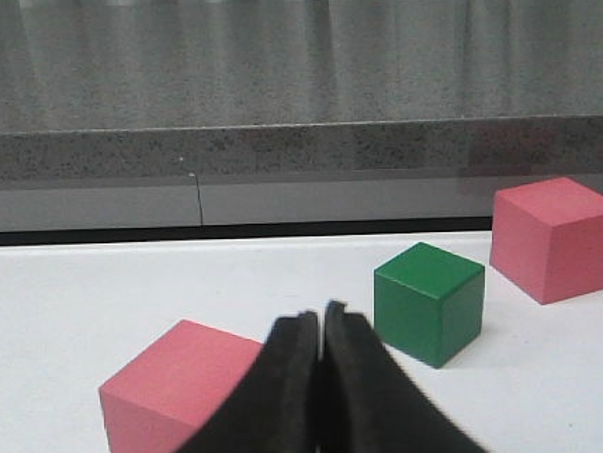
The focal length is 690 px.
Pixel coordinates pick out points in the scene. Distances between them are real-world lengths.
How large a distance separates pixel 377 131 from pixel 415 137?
30 millimetres

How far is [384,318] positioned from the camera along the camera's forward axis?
42.4cm

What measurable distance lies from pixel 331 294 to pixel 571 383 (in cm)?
16.7

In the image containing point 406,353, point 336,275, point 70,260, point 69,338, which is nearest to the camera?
point 406,353

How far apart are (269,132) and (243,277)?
0.364 ft

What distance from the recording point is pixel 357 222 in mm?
568

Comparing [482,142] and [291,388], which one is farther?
[482,142]

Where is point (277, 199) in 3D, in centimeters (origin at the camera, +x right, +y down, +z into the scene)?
(-1.9, -2.2, 55.6)

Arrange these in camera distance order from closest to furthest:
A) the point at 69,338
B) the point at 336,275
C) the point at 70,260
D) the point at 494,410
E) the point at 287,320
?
the point at 287,320, the point at 494,410, the point at 69,338, the point at 336,275, the point at 70,260

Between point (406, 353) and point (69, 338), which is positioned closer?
point (406, 353)

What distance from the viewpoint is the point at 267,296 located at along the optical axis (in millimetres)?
489

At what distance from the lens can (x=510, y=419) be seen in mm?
370

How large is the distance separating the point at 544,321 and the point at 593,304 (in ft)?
0.14

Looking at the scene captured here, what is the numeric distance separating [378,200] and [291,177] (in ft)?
0.24

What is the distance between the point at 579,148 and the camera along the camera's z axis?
0.52 m

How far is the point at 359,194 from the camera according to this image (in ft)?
1.82

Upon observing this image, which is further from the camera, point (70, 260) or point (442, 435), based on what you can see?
point (70, 260)

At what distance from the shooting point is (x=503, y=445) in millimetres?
354

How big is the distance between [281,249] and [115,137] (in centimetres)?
15.3

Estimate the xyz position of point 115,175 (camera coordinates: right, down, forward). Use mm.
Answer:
(-145, -40, 543)

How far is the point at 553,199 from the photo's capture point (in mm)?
471

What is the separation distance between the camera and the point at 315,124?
520 millimetres

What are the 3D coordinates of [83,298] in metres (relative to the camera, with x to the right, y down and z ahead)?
(-0.154, 0.051, 0.496)
